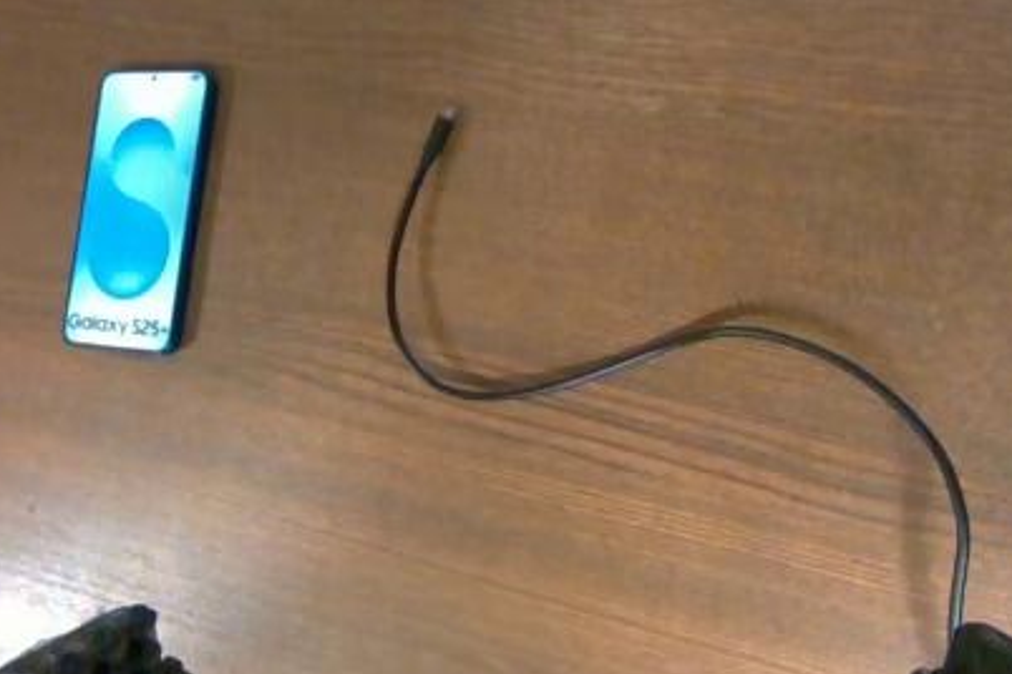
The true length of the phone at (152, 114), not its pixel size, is 15.8 centimetres.
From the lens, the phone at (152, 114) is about 46.0 centimetres away.
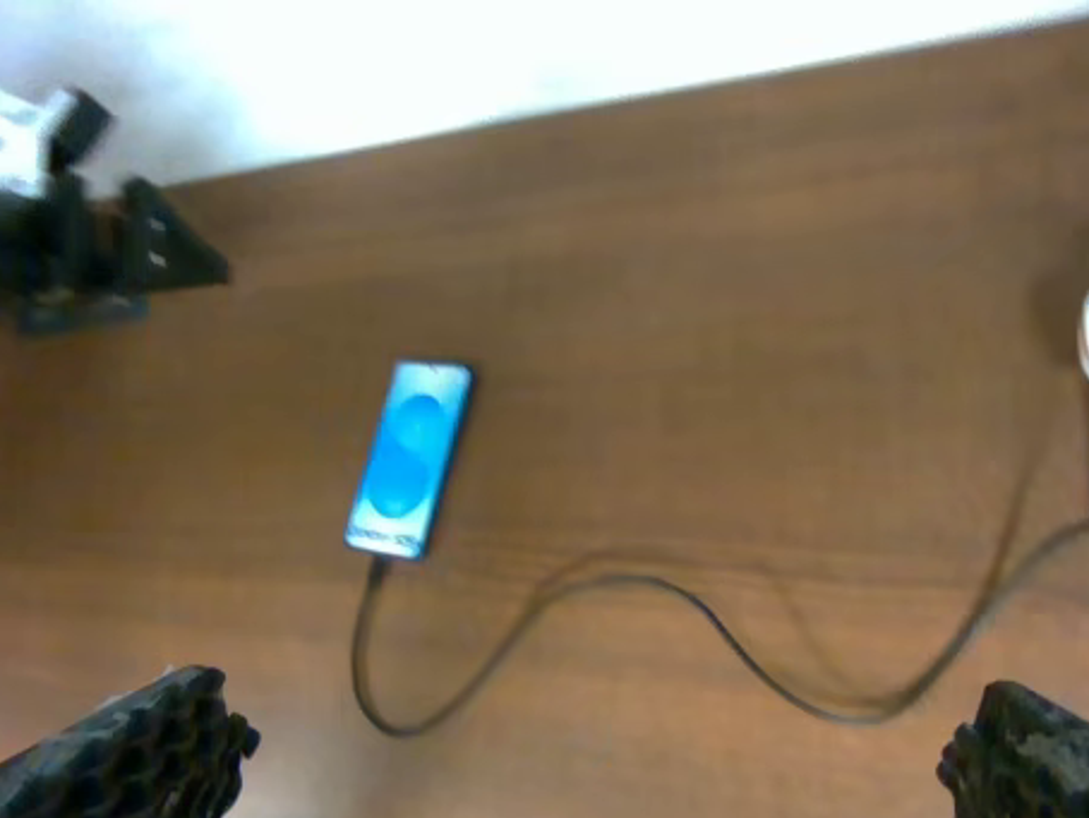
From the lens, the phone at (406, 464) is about 61.3 centimetres away.
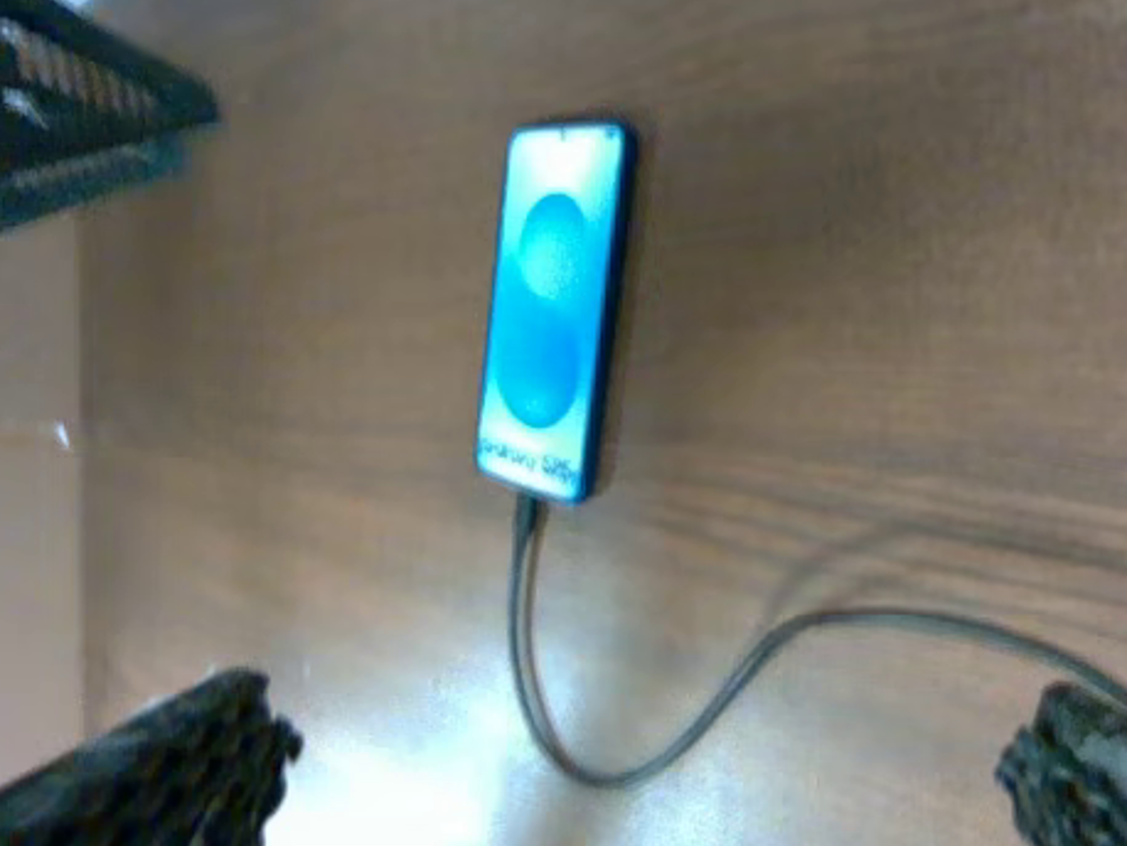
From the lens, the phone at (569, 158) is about 34.0 centimetres away.
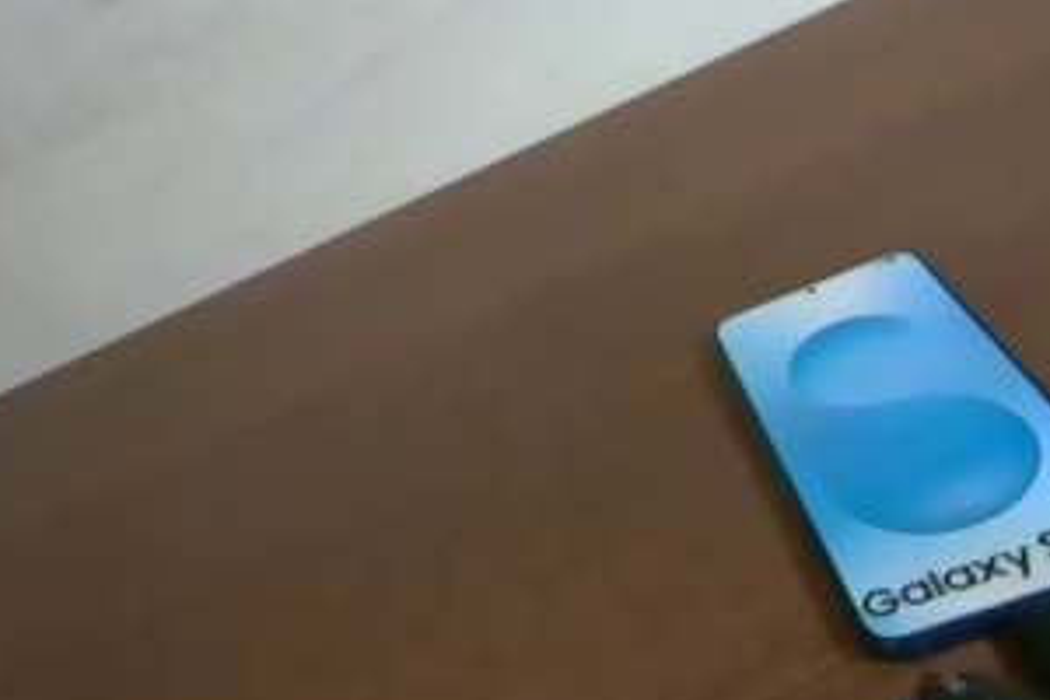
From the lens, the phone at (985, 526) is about 29.2 centimetres away.
